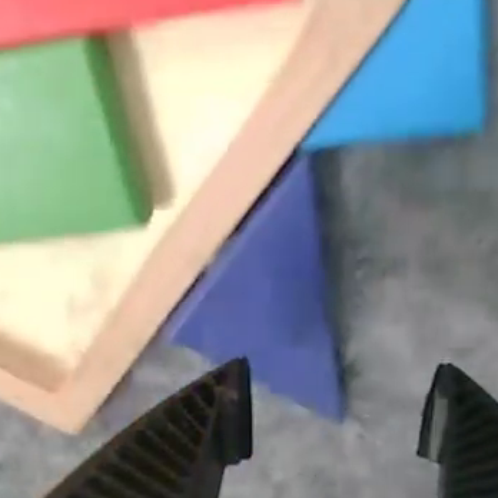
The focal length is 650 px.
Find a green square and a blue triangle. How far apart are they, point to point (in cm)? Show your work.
Green square: at (22, 125), depth ≈ 11.3 cm
Blue triangle: at (418, 86), depth ≈ 11.1 cm
Difference in the image plane ≈ 6.8 cm
Depth difference = 11.3 − 11.1 = 0.2 cm
Straight-line distance = √(difference in the image plane² + depth difference²) = √(6.8² + 0.2²) = 6.8 cm
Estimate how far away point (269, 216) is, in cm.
12.4
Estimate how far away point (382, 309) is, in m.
0.142
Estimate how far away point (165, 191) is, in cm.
12.7
